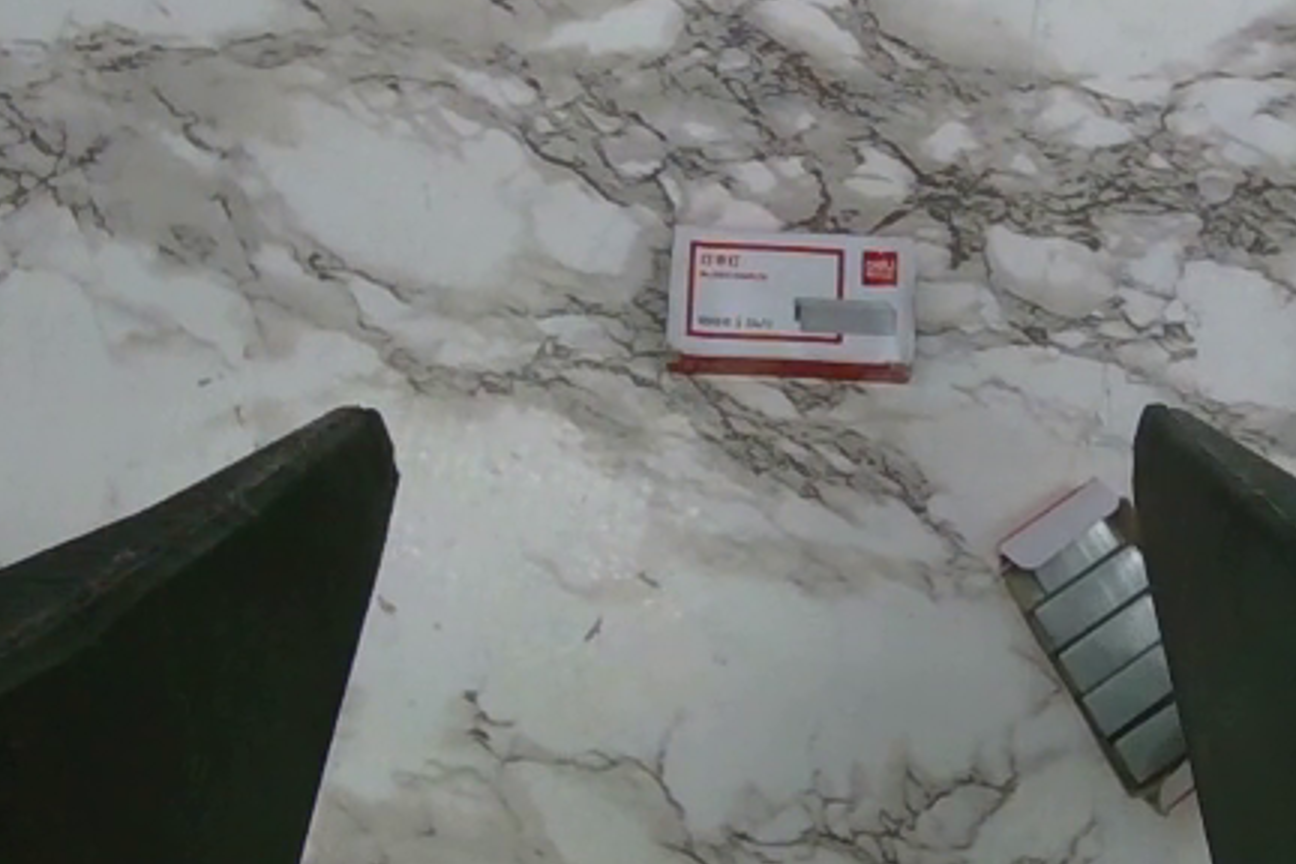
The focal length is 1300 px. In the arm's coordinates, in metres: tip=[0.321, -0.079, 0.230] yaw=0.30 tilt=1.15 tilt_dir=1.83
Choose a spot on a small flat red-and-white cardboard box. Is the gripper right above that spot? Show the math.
Small flat red-and-white cardboard box: at (796, 307)
Going straight down, the gripper lands at: (717, 555)
Offset right in the picture: about 0.019 m
Offset up in the picture: about 0.065 m
Picture right, in the arm's axes = (cos(yaw), sin(yaw)) = (cos(0.30), sin(0.30)) = (0.955, 0.296)
Picture up, in the arm's axes = (-sin(yaw), cos(yaw)) = (-0.296, 0.955)
Move = offset right * picture right + offset up * picture up = 0.019 * (0.955, 0.296) + 0.065 * (-0.296, 0.955) = (-0.001, 0.068) m
Goal = tip + move = (0.321, -0.079) + (-0.001, 0.068) = (0.320, -0.011) m
Length of the move = sqrt((-0.001)^2 + 0.068^2) = 0.068 m
Lined up (within 0.02 m)? 0.068 >= 0.02, so no
